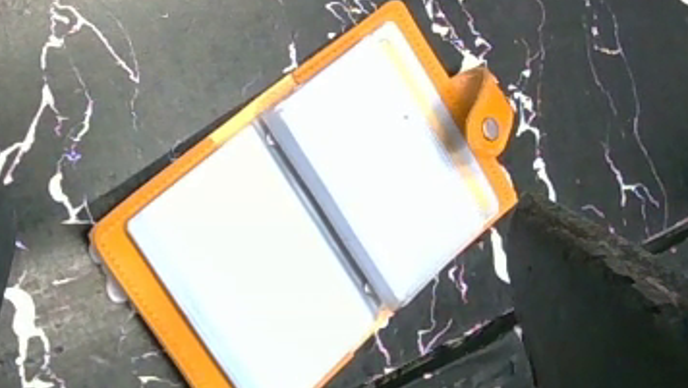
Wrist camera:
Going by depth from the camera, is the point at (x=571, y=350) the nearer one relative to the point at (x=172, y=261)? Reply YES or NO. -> YES
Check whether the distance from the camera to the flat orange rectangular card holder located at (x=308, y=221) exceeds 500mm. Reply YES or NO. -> NO
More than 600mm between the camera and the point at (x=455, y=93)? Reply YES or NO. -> NO
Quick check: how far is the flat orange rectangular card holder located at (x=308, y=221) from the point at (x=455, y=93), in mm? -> 85mm
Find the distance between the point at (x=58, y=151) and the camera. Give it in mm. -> 284mm
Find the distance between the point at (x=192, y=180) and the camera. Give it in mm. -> 296mm
